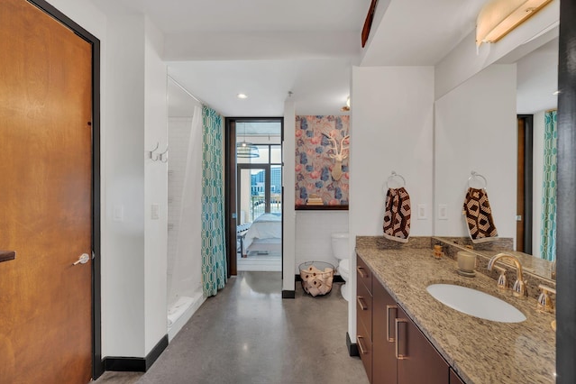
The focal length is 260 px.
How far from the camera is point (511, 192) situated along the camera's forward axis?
4.25 feet

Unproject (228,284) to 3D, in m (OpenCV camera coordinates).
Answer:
(-0.79, 1.23, 3.42)

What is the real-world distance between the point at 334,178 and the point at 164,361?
9.05 ft

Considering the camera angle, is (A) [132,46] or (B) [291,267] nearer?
(A) [132,46]

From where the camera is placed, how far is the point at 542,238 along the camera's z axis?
3.66ft

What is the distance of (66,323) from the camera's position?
1.54m

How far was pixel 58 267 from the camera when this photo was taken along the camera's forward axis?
1504 mm

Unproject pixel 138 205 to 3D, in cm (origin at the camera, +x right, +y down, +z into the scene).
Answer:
(-106, 9, 181)

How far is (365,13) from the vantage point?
1789mm

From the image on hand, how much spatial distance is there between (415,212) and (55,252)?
94.8 inches

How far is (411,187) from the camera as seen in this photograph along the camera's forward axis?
2010mm

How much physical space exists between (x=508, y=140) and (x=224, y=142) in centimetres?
305

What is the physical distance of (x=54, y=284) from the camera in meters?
1.48

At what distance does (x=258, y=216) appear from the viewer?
417 cm

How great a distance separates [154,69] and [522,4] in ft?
7.24

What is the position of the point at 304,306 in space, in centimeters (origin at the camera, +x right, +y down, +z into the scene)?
(18, 127, 284)

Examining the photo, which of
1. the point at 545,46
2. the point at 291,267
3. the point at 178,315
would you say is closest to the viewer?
the point at 545,46

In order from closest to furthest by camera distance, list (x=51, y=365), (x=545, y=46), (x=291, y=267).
1. (x=545, y=46)
2. (x=51, y=365)
3. (x=291, y=267)

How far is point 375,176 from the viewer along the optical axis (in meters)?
2.02

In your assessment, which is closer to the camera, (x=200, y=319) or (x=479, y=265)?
(x=479, y=265)

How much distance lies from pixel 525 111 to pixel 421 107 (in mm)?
886

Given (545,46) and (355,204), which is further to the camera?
(355,204)

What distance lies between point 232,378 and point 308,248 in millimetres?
1995
